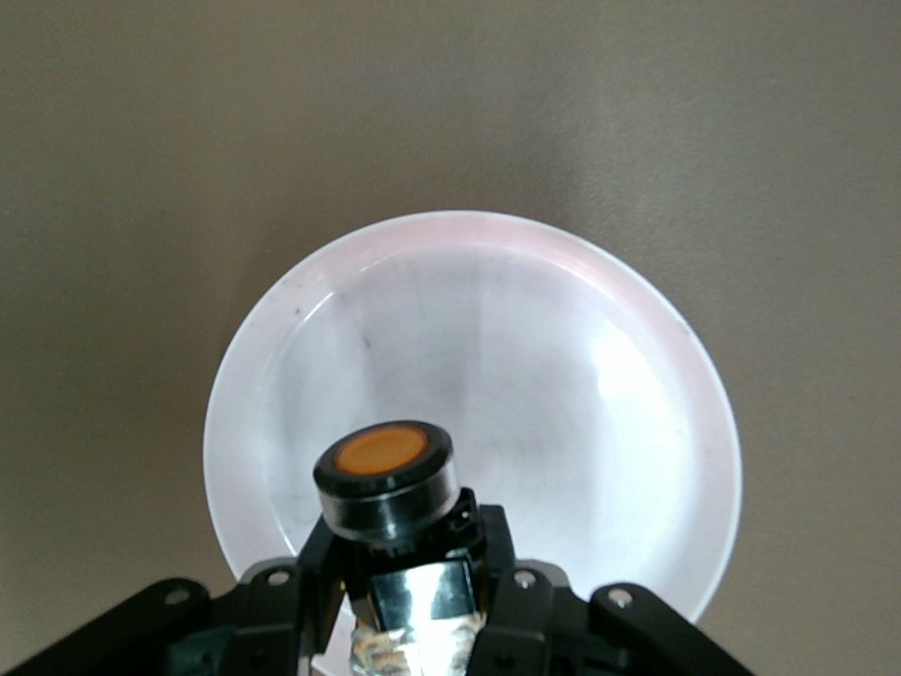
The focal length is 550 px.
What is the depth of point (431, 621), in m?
0.125
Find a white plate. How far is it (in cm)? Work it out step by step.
Pixel: (493, 327)
Opposite edges: (215, 380), (735, 430)
Size in pixels = √((735 - 215)² + (430 - 380)²) = 522 px
Physical size ≈ 17.9 cm
Distance = focal length · physical size / size in pixels = 550 · 17.9 / 522 = 18.9 cm
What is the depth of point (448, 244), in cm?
18.3
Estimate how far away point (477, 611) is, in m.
0.125
